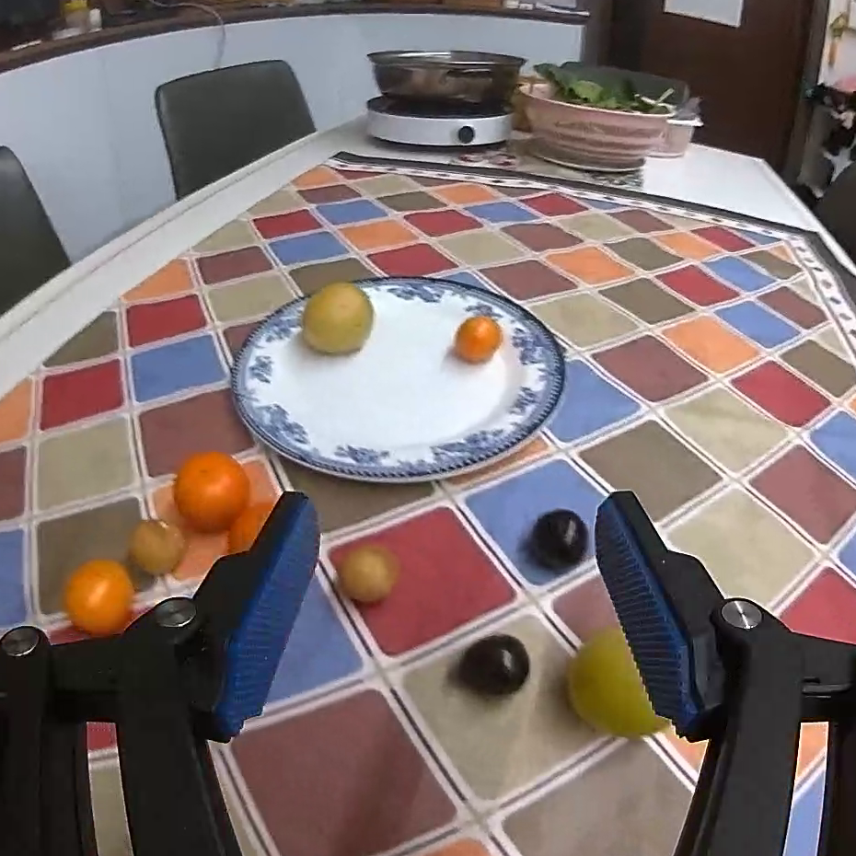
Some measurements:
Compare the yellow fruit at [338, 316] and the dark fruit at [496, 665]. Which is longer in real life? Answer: the yellow fruit
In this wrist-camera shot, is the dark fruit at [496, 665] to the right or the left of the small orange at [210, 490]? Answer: right
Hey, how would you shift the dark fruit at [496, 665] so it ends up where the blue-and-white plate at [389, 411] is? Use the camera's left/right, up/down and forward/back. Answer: 5.6 cm left, 8.3 cm up, 14.9 cm forward
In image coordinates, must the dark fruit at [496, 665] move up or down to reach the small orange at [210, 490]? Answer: up
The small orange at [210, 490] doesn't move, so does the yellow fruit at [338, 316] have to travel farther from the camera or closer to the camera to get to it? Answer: closer
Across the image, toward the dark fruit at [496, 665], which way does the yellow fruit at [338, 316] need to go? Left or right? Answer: right
